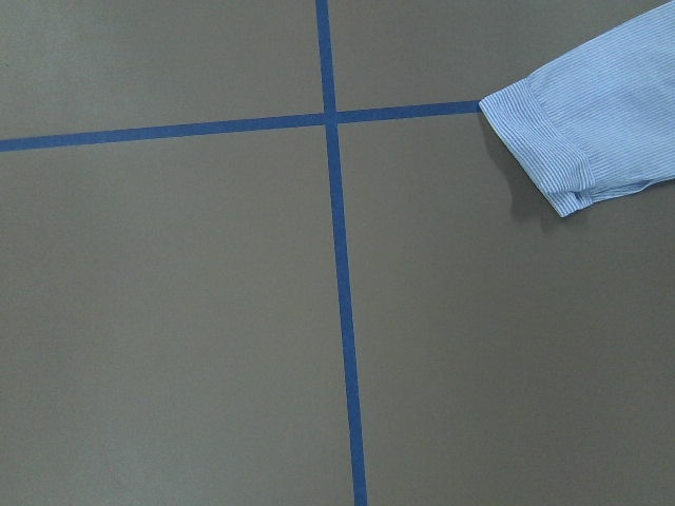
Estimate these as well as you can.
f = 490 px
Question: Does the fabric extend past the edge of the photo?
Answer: Yes, it runs off the right edge.

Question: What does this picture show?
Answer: A plain grey-brown surface marked with two crossing dark blue lines, with a piece of light blue striped fabric lying at the upper right.

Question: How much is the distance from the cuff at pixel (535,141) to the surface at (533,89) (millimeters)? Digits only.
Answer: 46

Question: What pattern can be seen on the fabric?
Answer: Fine, narrow stripes

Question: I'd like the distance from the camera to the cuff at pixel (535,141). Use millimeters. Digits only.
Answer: 386

